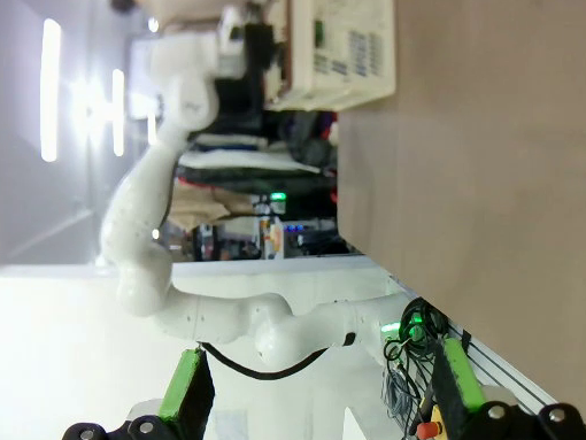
### camera to the spot at pixel column 422, row 316 longer than camera to the spot at pixel column 564, row 54? (yes/no)
Yes

### For this photo, is the spot at pixel column 583, row 435 or the spot at pixel column 141, row 35 closer to the camera?
spot at pixel column 583, row 435

### What's the depth to the spot at pixel column 87, row 192? Measure in cm. Leave out the unit.
322.9

### Give me the range from the camera to the spot at pixel column 345, row 56. Measure in cm. Leave out the unit.
72.4

### Need depth of the spot at pixel column 425, row 269 from the camera. Measure in cm. Leave out the unit.
66.6

